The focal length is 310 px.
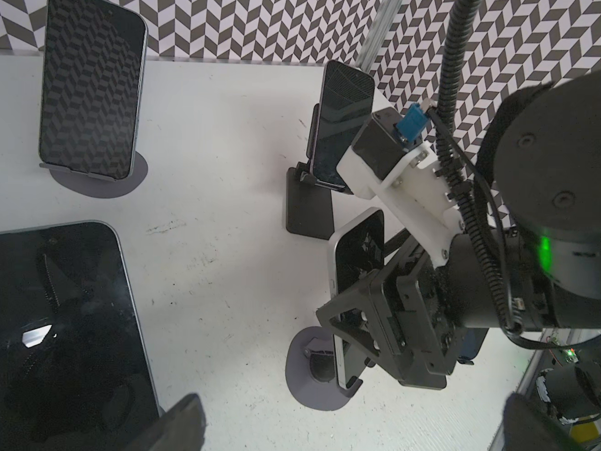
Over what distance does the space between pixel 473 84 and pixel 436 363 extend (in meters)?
0.645

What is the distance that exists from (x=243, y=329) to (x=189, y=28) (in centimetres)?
47.5

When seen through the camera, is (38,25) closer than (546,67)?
Yes

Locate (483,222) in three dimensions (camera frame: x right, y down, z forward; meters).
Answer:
(0.099, -0.001, 0.154)

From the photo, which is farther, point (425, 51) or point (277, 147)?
point (425, 51)

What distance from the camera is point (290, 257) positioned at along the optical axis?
41.4cm

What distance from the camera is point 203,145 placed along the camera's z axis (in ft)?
1.541

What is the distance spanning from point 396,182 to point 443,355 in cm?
10.1

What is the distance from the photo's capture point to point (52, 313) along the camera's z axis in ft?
0.662

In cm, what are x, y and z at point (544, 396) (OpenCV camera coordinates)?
(34.7, 22.8, 39.4)

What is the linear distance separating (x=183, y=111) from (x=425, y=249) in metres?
0.438

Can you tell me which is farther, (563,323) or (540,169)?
(563,323)

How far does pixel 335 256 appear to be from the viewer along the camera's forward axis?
0.231m

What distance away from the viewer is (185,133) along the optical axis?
470 millimetres

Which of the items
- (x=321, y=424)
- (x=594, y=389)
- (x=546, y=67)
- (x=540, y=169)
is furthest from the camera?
(x=546, y=67)

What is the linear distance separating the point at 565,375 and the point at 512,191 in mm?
437

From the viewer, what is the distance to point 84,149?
32.8 centimetres

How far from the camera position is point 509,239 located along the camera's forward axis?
0.495ft

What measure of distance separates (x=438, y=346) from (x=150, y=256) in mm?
302

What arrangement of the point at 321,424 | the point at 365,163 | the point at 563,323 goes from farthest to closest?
the point at 321,424, the point at 365,163, the point at 563,323

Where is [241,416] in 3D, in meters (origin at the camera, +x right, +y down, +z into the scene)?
(-0.054, 0.169, 0.298)

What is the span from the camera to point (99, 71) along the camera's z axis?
0.322 meters

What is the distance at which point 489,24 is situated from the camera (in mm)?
567
